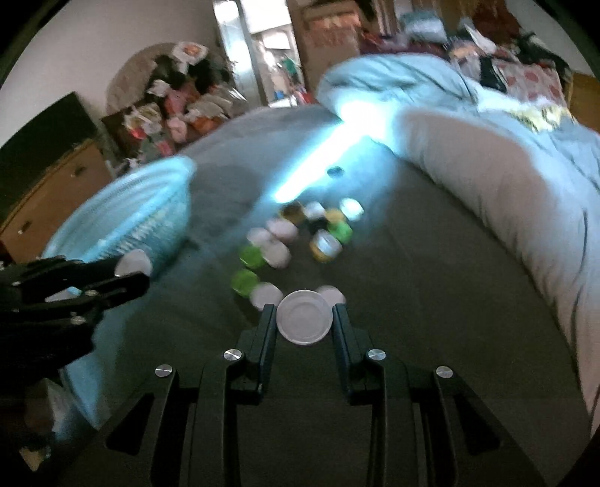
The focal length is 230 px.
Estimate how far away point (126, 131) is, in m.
1.108
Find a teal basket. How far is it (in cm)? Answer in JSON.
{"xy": [142, 210], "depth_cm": 22.6}
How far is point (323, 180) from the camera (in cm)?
43.3
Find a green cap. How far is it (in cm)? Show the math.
Location: (244, 281)
Edges: (236, 292), (251, 271)
Span in the image = √((251 − 236)² + (292 − 271)²) = 26 px
Real span ≈ 3.1 cm
Depth = focal length × real span / span in the image = 230 × 3.1 / 26 = 27.4 cm
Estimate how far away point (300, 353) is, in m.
0.209
